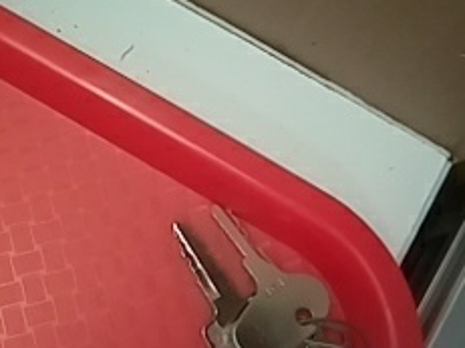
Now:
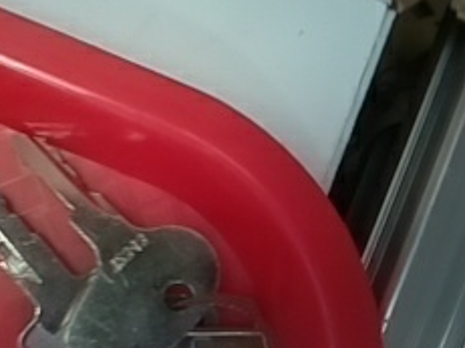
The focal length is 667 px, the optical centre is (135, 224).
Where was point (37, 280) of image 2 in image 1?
[217, 295]
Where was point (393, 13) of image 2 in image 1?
[450, 163]
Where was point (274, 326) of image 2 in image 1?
[358, 343]
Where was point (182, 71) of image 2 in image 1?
[316, 182]
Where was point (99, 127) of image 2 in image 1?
[269, 209]
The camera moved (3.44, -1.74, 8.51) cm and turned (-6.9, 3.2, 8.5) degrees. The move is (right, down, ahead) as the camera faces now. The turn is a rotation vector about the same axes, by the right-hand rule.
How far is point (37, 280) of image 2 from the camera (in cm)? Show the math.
In image 1: (217, 295)
Lens distortion: small
Corrected for the turn = (217, 295) rotated by (6.9, -3.2, -8.5) degrees = (183, 205)
Parallax in x = 183 − 37 = 146 px
Pixels from centre = 183 − 135 = 48 px
Depth = (focal length × move right − pixels from centre × move ahead) / parallax = (667 × 3.44 − 48 × 8.51) / 146 = (2294.48 − 408.48) / 146 = 1886 / 146 = 12.9 cm
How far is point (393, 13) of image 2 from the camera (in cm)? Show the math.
In image 1: (450, 163)
Lens distortion: too large to triangulate
Estimated depth ≈ 14.2 cm
